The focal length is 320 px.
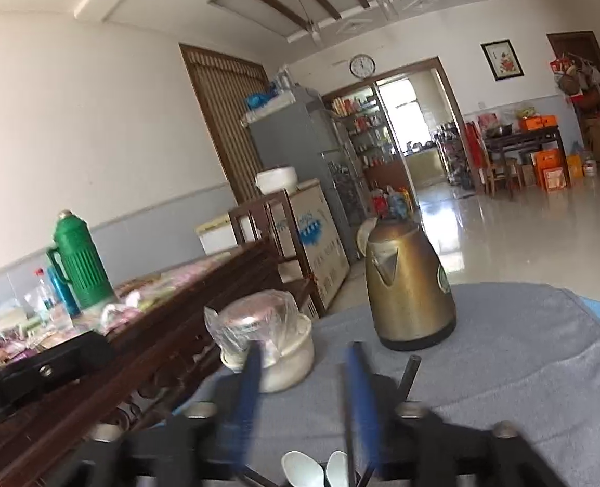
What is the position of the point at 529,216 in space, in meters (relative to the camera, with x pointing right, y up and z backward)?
(2.182, 0.292, -2.477)

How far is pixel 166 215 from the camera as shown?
194.7 centimetres

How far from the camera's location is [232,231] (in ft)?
6.043

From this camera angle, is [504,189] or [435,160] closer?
[504,189]

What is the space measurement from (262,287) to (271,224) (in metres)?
0.803

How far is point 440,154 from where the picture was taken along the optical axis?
13.989 ft

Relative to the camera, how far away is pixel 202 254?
7.054ft

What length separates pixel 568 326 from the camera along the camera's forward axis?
36.2 centimetres

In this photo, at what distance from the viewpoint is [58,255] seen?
0.860 meters

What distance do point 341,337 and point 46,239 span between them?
1.448 meters

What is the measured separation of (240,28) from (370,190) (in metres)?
2.748

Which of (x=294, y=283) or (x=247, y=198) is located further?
(x=247, y=198)

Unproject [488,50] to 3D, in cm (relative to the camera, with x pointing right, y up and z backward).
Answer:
(252.7, 267.4, -318.8)

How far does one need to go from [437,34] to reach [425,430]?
480.3cm

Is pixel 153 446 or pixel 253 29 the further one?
pixel 253 29

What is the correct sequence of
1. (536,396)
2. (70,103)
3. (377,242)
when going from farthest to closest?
1. (70,103)
2. (377,242)
3. (536,396)

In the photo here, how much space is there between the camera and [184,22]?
2.242m

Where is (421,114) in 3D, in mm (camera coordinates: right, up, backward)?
(1738, 1877, -4111)

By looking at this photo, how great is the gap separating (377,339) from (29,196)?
1638 millimetres

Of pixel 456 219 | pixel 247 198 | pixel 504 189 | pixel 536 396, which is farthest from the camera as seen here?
pixel 504 189

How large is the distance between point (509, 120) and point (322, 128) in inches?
101.24

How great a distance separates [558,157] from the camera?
2.838 metres

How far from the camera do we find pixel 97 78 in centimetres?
160.1
